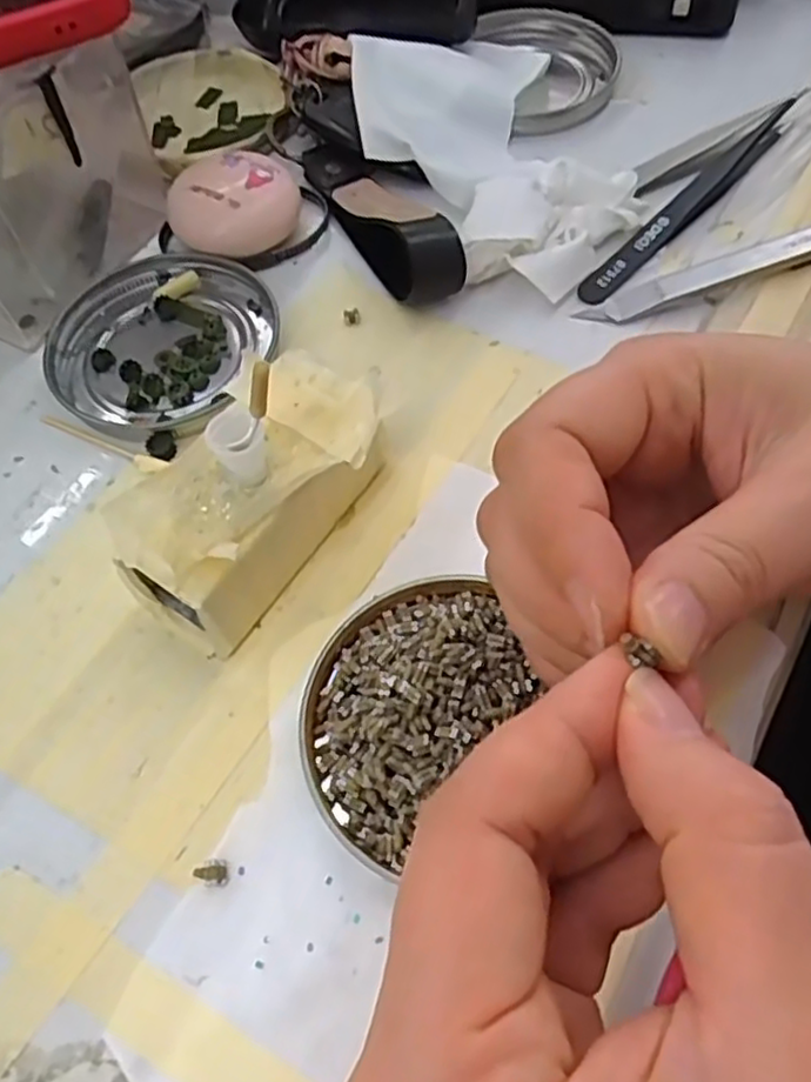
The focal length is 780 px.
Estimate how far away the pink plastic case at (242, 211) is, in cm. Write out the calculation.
Edges: (167, 204), (301, 204)
Actual size across the line of sight: about 5.0 cm
Size in the image = 301 - 167 = 134 px
Distance = focal length * actual size / size in the image = 780 * 5.0 / 134 = 29.1 cm
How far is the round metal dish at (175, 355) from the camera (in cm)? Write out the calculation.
Edges: (81, 422), (239, 263)
Actual size across the line of sight: about 7.9 cm
Size in the image = sqrt((239 - 81)^2 + (422 - 263)^2) = 224 px
Distance = focal length * actual size / size in the image = 780 * 7.9 / 224 = 27.5 cm
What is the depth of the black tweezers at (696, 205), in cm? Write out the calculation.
Edges: (584, 303), (802, 94)
Actual size across the line of sight: about 11.3 cm
Size in the image = sqrt((802 - 584)^2 + (303 - 94)^2) = 302 px
Distance = focal length * actual size / size in the image = 780 * 11.3 / 302 = 29.2 cm
